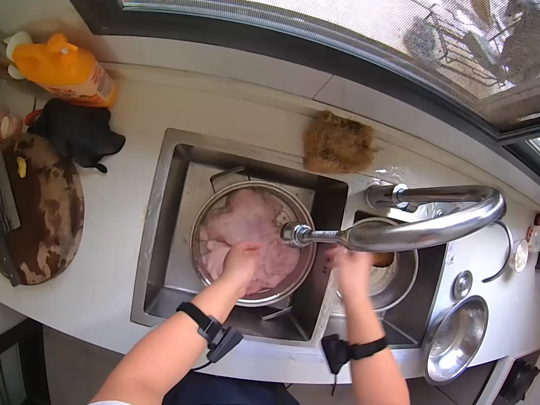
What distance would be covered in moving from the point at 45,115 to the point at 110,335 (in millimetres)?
489

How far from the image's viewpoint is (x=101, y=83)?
15.51 inches

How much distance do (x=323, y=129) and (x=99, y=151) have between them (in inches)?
16.88

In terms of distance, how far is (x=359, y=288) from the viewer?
1.452 feet

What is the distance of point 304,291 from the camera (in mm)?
680

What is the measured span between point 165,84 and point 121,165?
0.595 feet

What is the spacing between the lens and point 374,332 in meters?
0.405

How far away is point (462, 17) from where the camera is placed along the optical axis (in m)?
0.434

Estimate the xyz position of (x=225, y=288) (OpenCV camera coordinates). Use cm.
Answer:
(-6.9, 13.7, 43.4)

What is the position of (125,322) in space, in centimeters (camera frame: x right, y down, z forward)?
(-29.2, 25.2, 49.1)

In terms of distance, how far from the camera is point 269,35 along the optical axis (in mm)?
329

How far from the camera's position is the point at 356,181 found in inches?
23.10

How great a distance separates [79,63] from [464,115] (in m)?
0.627

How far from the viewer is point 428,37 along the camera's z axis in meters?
0.413

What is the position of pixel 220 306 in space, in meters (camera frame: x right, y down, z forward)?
(-0.075, 0.163, 0.416)

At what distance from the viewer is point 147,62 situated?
1.492ft

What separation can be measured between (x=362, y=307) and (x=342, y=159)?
0.280m
